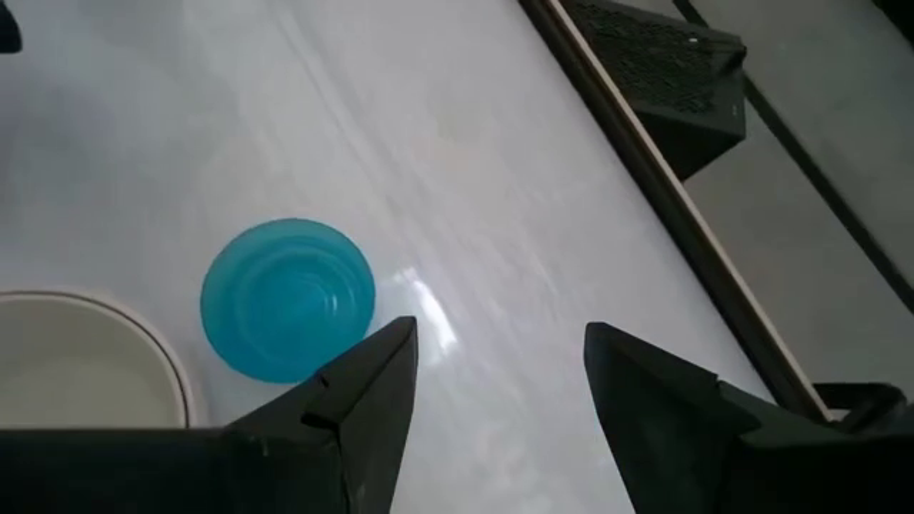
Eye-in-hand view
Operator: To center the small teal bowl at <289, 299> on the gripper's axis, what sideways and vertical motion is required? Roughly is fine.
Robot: Aligning the claw with the small teal bowl at <289, 299> in the end effector's frame takes 6 in left and 4 in down.
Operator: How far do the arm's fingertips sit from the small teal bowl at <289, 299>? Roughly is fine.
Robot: Around 12 in to the small teal bowl at <289, 299>.
